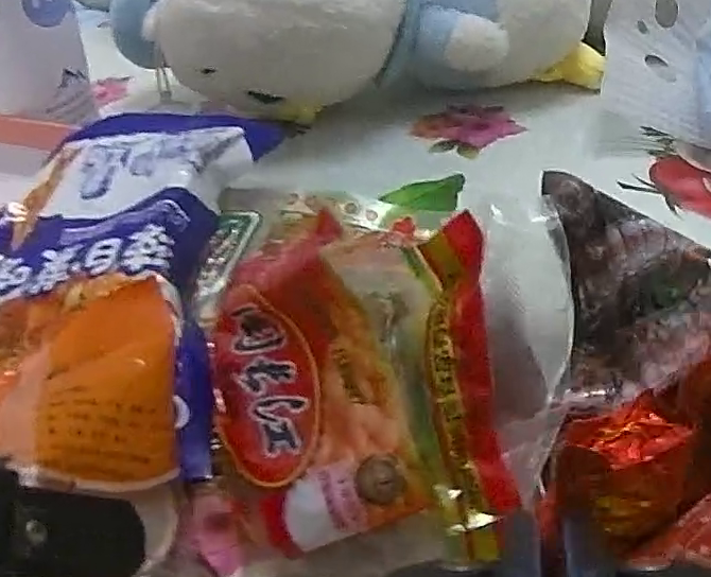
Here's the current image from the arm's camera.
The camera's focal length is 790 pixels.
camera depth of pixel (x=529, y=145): 37 cm
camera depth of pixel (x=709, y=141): 34 cm
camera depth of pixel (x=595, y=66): 41 cm
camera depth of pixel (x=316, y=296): 20 cm
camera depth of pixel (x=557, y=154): 36 cm
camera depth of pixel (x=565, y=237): 21 cm
